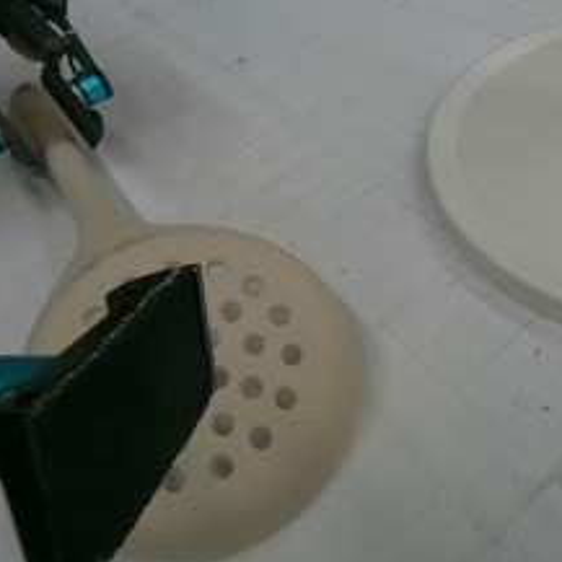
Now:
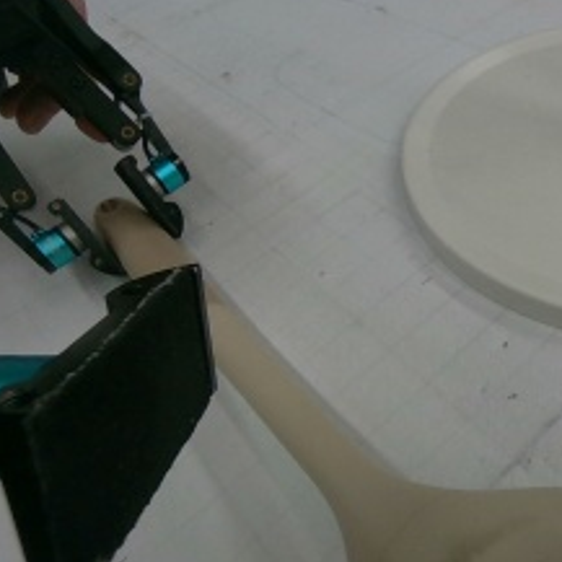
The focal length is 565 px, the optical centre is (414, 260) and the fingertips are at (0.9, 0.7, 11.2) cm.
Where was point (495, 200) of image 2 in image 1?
[526, 198]
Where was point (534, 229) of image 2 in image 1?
out of view
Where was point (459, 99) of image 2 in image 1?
[487, 89]
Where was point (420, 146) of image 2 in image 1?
[446, 138]
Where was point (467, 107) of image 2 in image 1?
[495, 98]
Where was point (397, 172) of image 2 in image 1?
[421, 165]
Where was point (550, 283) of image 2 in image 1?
out of view
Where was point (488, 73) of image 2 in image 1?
[518, 62]
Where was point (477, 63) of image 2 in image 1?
[506, 51]
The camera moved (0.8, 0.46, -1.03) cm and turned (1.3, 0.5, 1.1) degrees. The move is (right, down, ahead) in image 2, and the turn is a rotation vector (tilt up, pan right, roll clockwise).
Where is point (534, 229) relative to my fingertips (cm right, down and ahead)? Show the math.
In image 1: out of view, so can't triangulate
Depth ≈ 22.1 cm
Right of the camera = (x − centre x) × depth ÷ focal length = (534 − 414) × 22.1 ÷ 565 = 4.7 cm
Down from the camera = (y − centre y) × depth ÷ focal length = (229 − 260) × 22.1 ÷ 565 = -1.2 cm
From the fingertips = (right, down, depth) − fingertips = (4.7, -1.2, 22.1) − (0.9, 0.7, 11.2) = (3.8, -1.9, 10.9) cm
If I closed now, would that point be between the fingertips? no
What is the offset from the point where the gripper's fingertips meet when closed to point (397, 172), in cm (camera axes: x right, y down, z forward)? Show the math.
In image 1: (421, 165)
Lens distortion: small
With the camera's turn undone = (421, 165) rotated by (-1.3, -0.5, -1.1) degrees = (414, 178)
Disparity in x = 414 − 397 = 17 px
Pixels from centre = 414 − 414 = 0 px
Depth = (focal length × move right − pixels from centre × move ahead) ÷ disparity = (565 × 0.8 − 0 × (-1.03)) ÷ 17 = (452 − 0) ÷ 17 = 452 ÷ 17 = 26.6 cm
Right of the camera = (x − centre x) × depth ÷ focal length = (397 − 414) × 26.6 ÷ 565 = -0.8 cm
Down from the camera = (y − centre y) × depth ÷ focal length = (172 − 260) × 26.6 ÷ 565 = -4.1 cm
From the fingertips = (right, down, depth) − fingertips = (-0.8, -4.1, 26.6) − (0.9, 0.7, 11.2) = (-1.7, -4.8, 15.4) cm
If I closed now, would that point be between the fingertips? no
